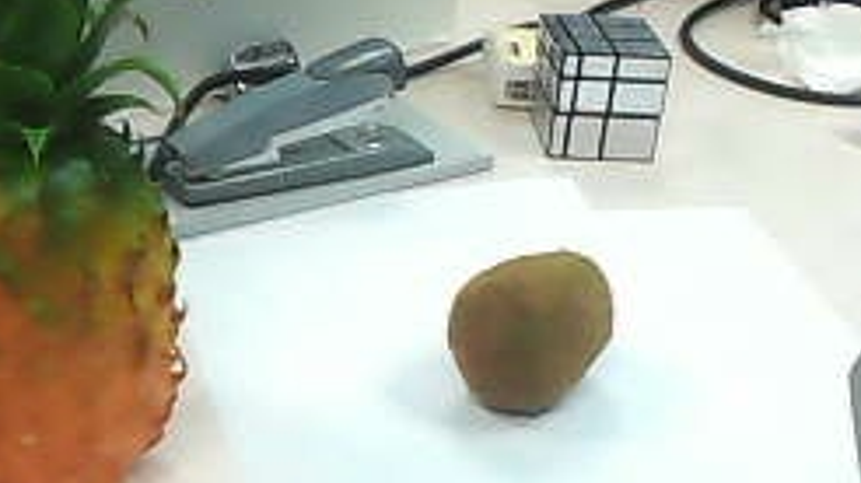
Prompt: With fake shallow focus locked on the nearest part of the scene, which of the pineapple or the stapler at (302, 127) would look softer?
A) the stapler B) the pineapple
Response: A

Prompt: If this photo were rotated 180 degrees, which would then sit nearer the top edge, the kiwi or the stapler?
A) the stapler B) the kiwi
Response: B

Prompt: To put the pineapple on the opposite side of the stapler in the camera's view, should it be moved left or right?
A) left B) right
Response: B

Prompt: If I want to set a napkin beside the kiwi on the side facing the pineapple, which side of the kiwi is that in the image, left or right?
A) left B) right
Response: A

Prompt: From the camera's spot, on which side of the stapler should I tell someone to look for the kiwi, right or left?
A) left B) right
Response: B

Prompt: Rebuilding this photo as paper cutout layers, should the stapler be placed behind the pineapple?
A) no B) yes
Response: B

